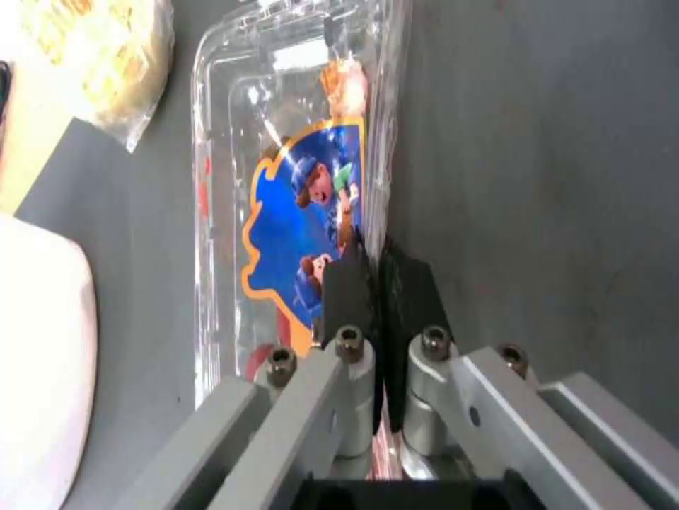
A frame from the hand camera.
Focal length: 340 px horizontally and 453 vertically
Tell me the distance from the viewpoint to the spot at pixel (165, 465). Answer in inches. Number only.

2.5

How far is the spot at pixel (19, 384) away from the spot at pixel (69, 44), in inches? Number only.

6.8

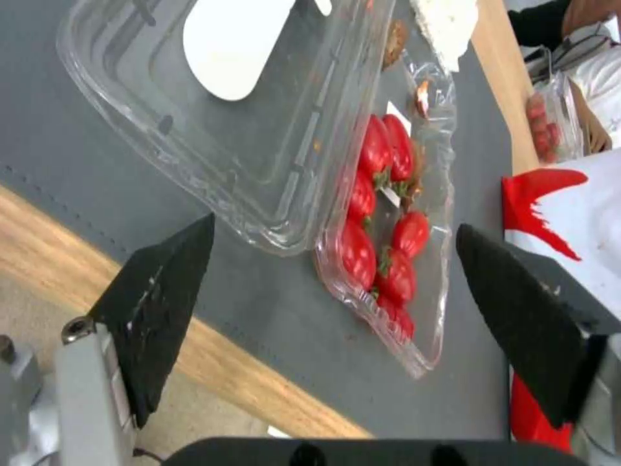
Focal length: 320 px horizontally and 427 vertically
Tell me the distance from the viewpoint to the spot at pixel (105, 272). Answer in inches. Number only.

4.1

How far is the spot at pixel (105, 292) away from the spot at pixel (599, 373), in inches? Number only.

4.7

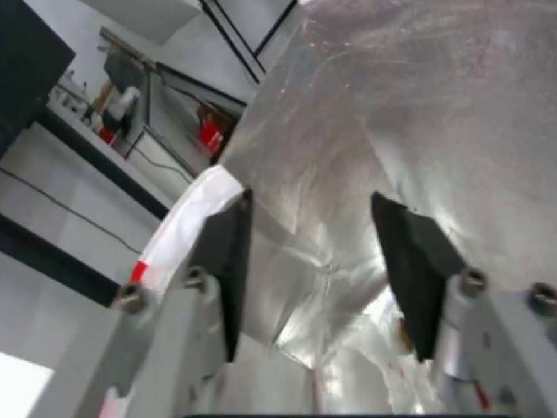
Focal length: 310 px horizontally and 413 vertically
Tell me the distance from the viewpoint to the spot at pixel (117, 55). Answer in inches. Number only.

84.8

How far is the spot at pixel (83, 14) away from the spot at pixel (117, 55), in inches? Number only.

14.7

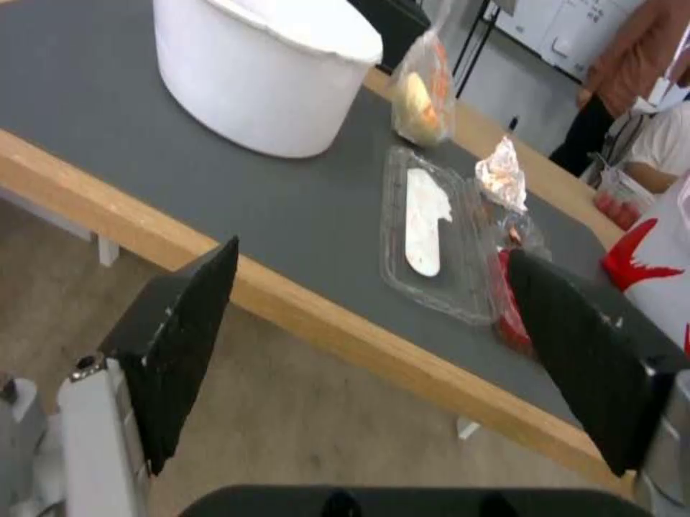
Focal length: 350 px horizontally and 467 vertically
Tell me the distance from the viewpoint to the spot at pixel (373, 202). Answer in inches. Number only.

14.4

How far is the spot at pixel (355, 123) away from the spot at pixel (371, 427), in inches? Number only.

31.2

